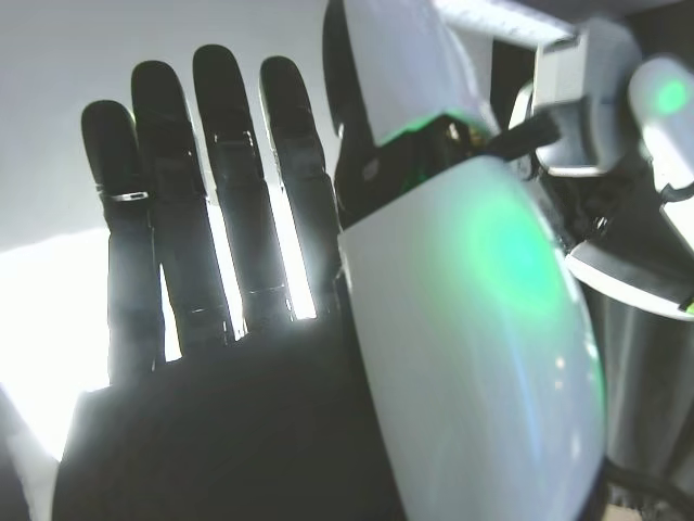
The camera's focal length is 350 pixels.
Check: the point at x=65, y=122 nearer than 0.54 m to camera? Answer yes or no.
yes
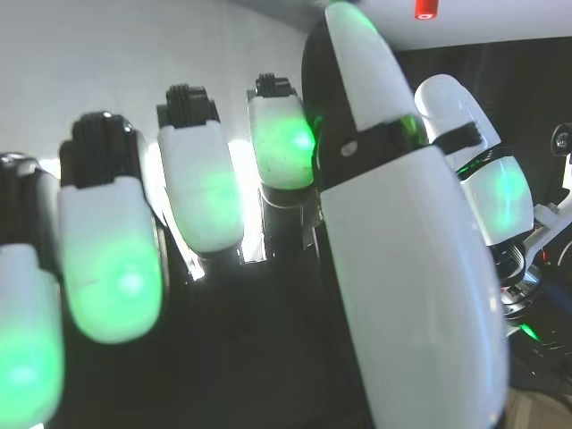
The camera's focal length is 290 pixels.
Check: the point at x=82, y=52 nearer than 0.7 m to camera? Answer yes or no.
yes
